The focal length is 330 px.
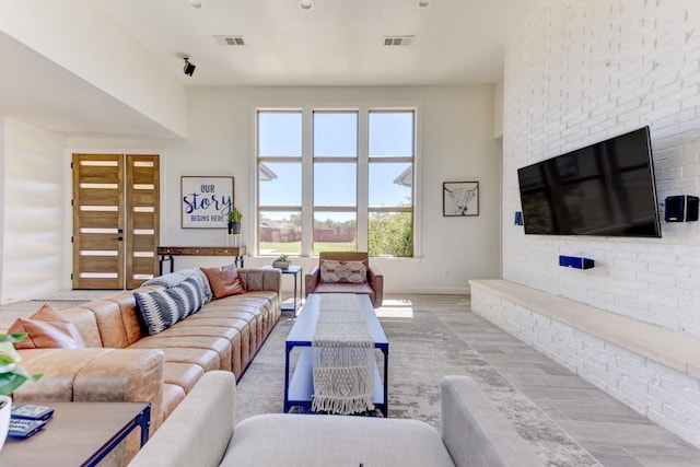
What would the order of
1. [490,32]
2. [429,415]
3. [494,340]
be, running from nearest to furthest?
[429,415] < [494,340] < [490,32]

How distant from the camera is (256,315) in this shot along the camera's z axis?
298 cm

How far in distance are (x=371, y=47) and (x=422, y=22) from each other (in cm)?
79

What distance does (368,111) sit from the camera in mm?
5781

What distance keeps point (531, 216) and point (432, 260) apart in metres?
2.24

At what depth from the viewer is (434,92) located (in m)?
5.72

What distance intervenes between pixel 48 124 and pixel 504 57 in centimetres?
672

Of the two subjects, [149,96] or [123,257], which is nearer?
[149,96]

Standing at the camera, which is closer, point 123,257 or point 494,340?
point 494,340

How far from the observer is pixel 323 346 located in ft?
6.58

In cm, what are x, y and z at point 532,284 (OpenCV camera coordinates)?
(213, 60, 383)

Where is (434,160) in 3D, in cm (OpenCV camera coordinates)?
(148, -128, 575)

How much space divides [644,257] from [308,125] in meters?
4.94

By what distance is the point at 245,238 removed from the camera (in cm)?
584

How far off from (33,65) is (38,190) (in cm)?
296

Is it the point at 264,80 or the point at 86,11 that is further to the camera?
the point at 264,80

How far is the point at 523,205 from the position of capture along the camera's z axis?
3.85m

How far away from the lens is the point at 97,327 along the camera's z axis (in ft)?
6.49

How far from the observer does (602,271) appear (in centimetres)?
281

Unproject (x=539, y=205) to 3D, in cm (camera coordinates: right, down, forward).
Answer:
(205, -31, 355)

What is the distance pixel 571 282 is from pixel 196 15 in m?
5.01

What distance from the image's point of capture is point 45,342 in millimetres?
1494

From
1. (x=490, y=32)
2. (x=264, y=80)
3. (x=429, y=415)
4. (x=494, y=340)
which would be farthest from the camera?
(x=264, y=80)
